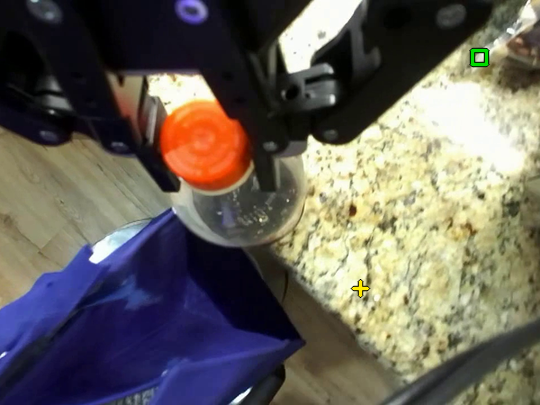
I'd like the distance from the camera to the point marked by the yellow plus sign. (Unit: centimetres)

34.7 centimetres.

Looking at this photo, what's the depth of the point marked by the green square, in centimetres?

32.5 centimetres.

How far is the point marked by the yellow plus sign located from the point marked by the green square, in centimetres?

21.2 centimetres.

